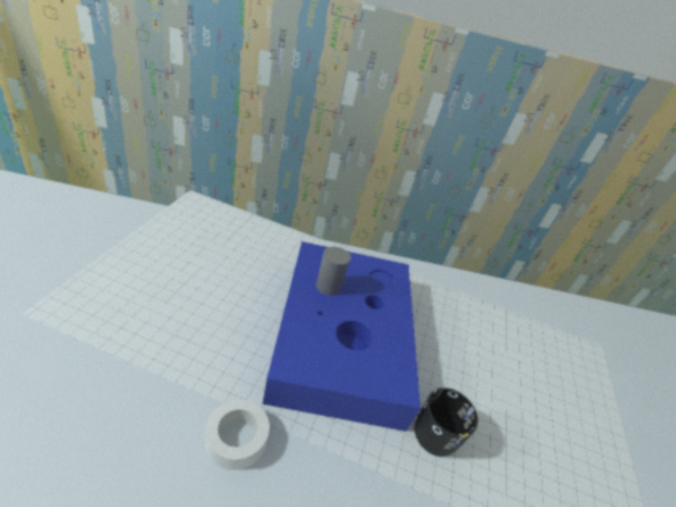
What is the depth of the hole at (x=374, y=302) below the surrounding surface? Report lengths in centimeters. 1.6 centimeters
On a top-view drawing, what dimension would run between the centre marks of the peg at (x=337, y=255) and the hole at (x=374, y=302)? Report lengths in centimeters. 5.2 centimeters
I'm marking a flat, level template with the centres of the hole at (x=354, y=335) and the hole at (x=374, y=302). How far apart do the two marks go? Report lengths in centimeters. 5.5 centimeters
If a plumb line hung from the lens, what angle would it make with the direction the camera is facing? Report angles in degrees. 52 degrees
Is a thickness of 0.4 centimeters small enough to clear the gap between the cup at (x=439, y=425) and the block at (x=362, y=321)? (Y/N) Y
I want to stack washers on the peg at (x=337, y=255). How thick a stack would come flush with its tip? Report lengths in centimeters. 4.5 centimeters
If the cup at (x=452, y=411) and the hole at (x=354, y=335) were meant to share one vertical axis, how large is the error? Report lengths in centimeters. 11.1 centimeters
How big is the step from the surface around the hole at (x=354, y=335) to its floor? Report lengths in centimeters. 2.2 centimeters
